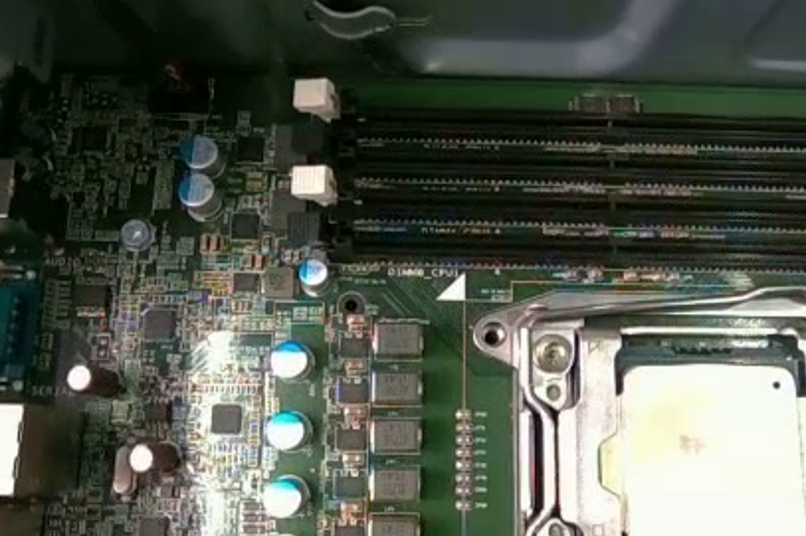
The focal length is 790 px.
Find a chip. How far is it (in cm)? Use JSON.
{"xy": [395, 438], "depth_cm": 16.6}
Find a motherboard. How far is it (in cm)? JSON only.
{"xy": [307, 449], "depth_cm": 17.1}
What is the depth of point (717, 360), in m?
0.171
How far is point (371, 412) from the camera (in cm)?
17.1
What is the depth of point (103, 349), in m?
0.175
